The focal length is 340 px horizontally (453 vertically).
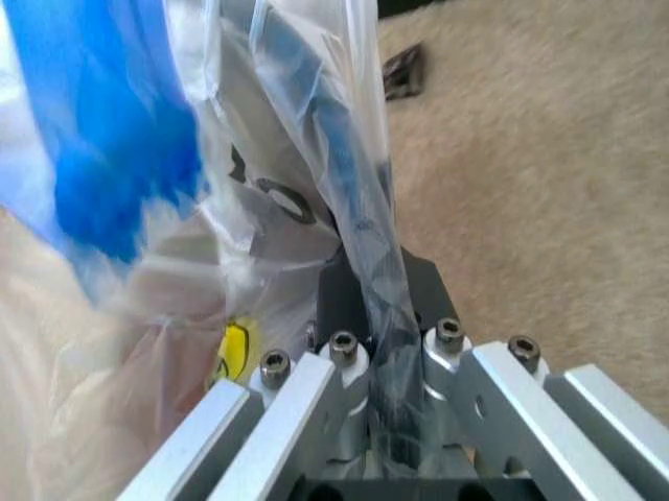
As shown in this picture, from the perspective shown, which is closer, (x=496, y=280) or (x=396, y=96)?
(x=496, y=280)

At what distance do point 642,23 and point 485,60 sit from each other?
0.426 ft

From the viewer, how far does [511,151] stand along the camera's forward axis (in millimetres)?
336

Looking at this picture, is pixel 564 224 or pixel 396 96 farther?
pixel 396 96

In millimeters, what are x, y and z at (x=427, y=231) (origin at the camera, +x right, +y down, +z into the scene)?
(101, -18, 359)

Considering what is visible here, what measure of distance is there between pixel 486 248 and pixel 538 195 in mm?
60

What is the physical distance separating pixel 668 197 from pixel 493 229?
0.132 metres

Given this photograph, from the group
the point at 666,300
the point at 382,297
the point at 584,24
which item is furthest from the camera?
the point at 584,24

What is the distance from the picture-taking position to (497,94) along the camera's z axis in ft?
1.156

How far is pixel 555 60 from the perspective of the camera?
1.092ft

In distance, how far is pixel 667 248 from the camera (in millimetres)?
271

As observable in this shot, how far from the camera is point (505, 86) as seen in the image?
0.350 m

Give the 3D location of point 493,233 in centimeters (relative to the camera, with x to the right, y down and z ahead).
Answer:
(15.9, -1.5, 33.0)

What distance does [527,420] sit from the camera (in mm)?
64

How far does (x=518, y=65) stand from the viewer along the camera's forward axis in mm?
348

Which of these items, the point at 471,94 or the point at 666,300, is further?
the point at 471,94

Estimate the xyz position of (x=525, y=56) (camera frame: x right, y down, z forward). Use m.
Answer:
(0.200, -0.152, 0.346)

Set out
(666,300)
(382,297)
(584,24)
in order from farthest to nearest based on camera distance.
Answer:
(584,24), (666,300), (382,297)

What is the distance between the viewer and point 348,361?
90 mm

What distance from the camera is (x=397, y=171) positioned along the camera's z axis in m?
0.389

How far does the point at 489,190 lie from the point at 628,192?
0.110 meters

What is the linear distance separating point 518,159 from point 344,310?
30.1cm
